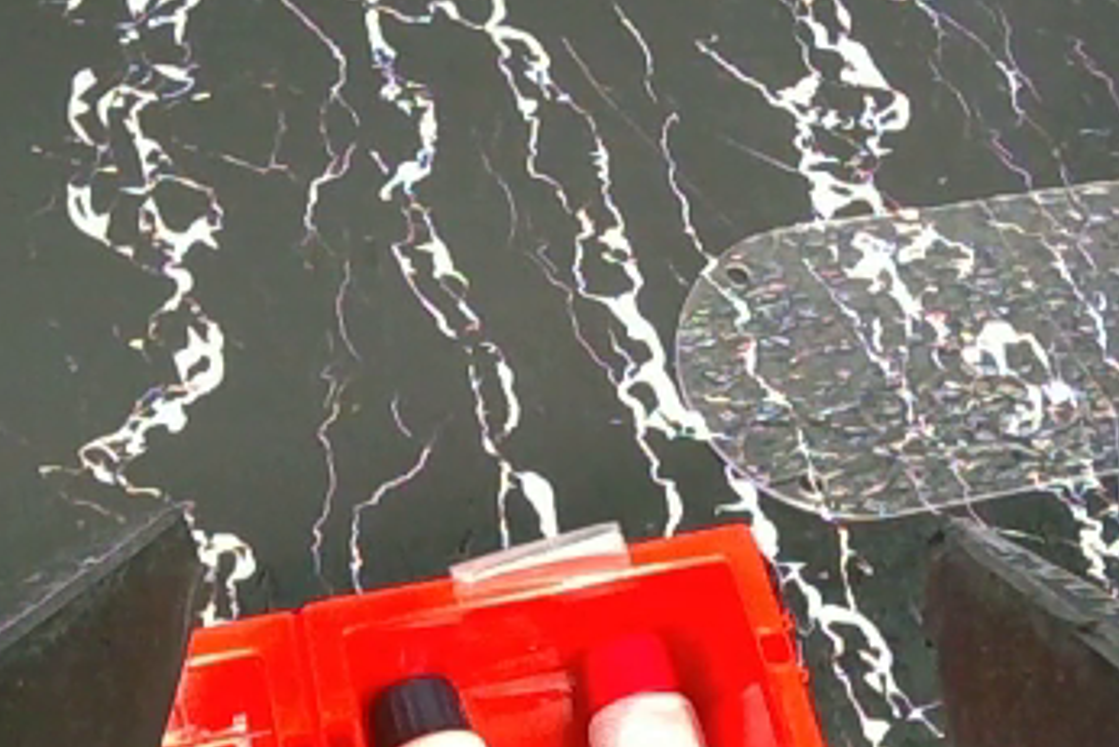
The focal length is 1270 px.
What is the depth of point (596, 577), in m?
0.322
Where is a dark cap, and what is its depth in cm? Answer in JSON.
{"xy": [422, 706], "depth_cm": 35.1}
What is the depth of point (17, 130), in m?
0.464
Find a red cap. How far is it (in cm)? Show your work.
Position in the image: (622, 667)
Edges: (586, 679), (671, 657)
Size in pixels = √((671 - 586)² + (679 - 657)²) = 88 px
Real size ≈ 2.5 cm
Distance = focal length · real size / size in pixels = 1270 · 2.5 / 88 = 36.1 cm
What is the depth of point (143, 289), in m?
0.440
